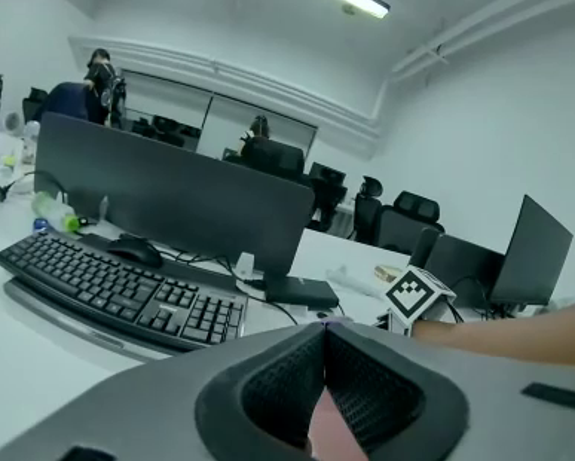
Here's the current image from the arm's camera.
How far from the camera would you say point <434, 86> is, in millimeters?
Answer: Around 2136 mm.
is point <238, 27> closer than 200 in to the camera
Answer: Yes.
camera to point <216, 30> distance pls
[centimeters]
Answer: Around 261 cm.
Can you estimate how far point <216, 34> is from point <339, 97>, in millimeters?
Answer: Around 2107 mm.
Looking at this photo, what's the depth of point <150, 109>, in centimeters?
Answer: Around 321 cm.
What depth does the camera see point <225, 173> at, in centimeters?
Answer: Around 50 cm.
